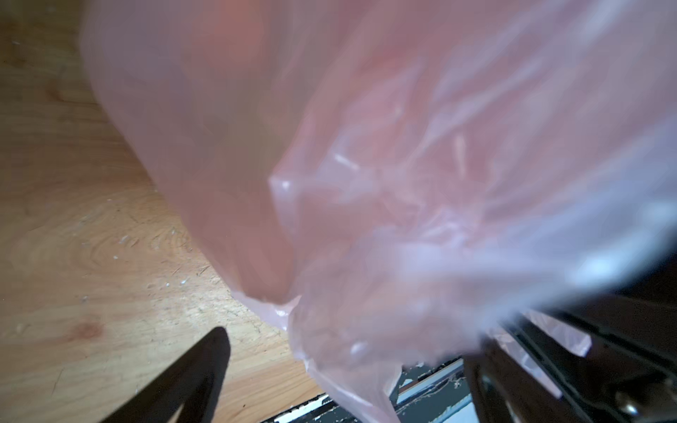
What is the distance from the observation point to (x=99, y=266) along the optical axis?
0.158 metres

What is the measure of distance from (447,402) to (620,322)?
1.285ft

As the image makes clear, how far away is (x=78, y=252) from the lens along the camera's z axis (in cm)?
15.3

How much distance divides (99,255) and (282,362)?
16.9cm

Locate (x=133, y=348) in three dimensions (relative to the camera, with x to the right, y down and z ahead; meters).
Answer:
(-0.152, 0.098, 0.171)

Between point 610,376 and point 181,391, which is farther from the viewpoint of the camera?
point 610,376

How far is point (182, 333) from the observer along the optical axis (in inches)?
7.30

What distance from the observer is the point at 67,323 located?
0.153 m

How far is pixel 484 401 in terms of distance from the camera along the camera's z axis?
0.264 feet

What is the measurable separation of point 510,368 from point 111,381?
0.244 metres

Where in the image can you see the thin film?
(366, 146)

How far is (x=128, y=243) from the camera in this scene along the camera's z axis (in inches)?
6.47

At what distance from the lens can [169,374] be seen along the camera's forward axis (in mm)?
68

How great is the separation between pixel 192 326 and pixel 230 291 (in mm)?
35

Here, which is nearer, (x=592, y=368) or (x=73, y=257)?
(x=592, y=368)

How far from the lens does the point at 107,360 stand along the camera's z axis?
0.538 ft

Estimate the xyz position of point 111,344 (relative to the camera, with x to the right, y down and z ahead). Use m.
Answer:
(-0.162, 0.091, 0.164)

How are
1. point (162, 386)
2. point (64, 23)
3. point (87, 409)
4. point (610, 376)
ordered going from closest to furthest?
point (162, 386), point (610, 376), point (64, 23), point (87, 409)
